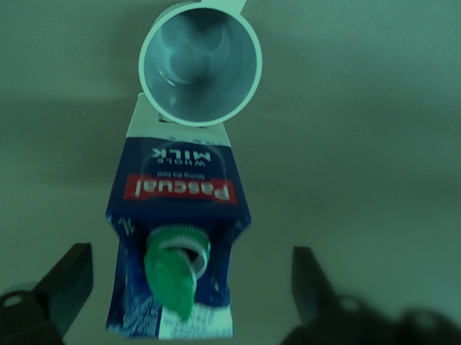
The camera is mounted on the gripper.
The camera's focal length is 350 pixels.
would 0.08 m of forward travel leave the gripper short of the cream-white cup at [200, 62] Yep.
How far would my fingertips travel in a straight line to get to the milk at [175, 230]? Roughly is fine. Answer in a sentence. The milk at [175, 230] is 0.02 m away.
